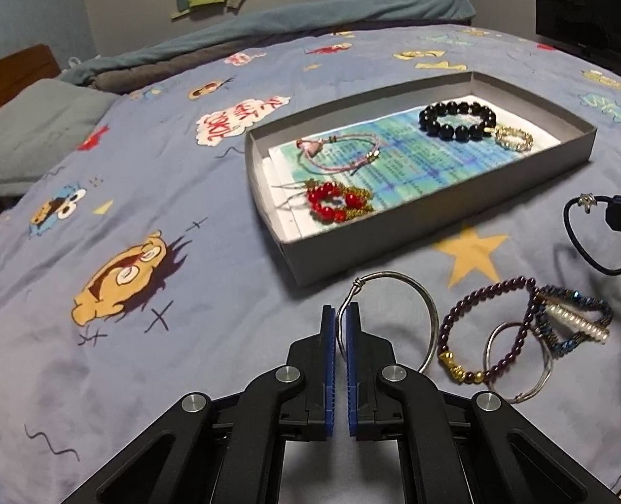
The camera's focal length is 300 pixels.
Q: distance between the point at <273, 88> and the point at <242, 76>? (Unit: inches) Answer in JSON. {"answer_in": 7.9}
How far back from the lens is the point at <130, 65>? (Unit: inches) Answer in JSON. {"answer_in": 34.3}
What depth does the camera see the point at <505, 23> at? (Unit: inches) Answer in JSON. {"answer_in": 50.3}
camera-to-point at <242, 76> minus camera-to-point at <273, 88>? (Unit: inches) Answer in JSON. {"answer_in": 5.2}
